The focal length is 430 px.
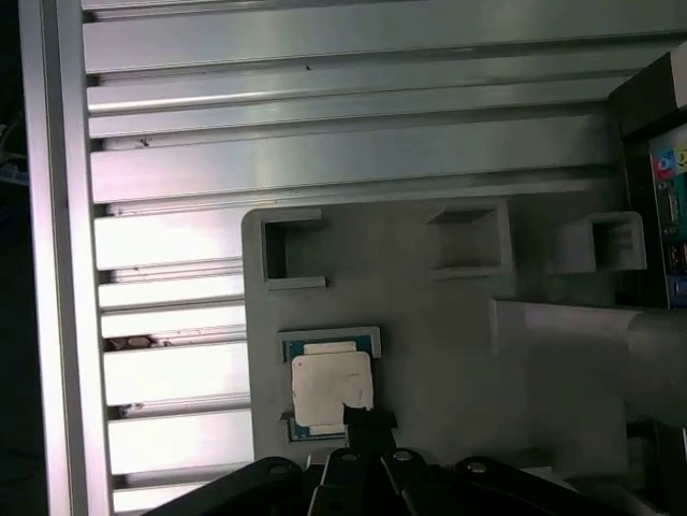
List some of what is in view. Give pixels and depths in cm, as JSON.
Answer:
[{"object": "tray", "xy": [450, 344], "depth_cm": 24.6}]

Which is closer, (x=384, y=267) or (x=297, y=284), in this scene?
(x=297, y=284)

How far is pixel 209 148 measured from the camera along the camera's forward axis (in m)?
0.255

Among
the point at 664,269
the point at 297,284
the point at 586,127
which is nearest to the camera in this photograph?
the point at 297,284

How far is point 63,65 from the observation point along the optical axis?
0.254 m

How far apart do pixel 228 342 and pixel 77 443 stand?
105 mm

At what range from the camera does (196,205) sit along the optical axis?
255 mm

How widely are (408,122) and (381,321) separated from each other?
0.122m

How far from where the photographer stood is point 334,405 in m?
0.230

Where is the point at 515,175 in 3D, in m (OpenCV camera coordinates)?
(0.106, -0.054, 0.259)

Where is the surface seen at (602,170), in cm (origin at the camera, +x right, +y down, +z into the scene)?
(16.1, -5.8, 25.9)

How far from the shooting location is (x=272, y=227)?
0.724 feet

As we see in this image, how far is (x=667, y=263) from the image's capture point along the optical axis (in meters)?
0.237

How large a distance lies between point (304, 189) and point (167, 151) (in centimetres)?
8.5

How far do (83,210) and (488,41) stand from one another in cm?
26.7

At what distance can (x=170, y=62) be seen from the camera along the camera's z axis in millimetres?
257

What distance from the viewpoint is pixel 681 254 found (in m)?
0.227

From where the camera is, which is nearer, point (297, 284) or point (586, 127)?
point (297, 284)
